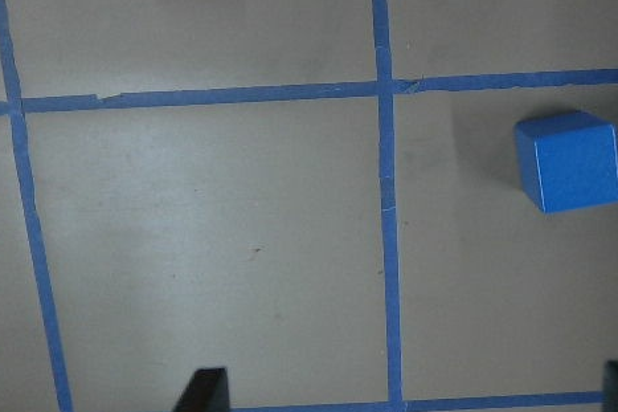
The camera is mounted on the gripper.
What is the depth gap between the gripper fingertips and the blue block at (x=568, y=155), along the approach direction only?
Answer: 21.0 cm
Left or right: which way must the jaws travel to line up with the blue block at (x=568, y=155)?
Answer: right
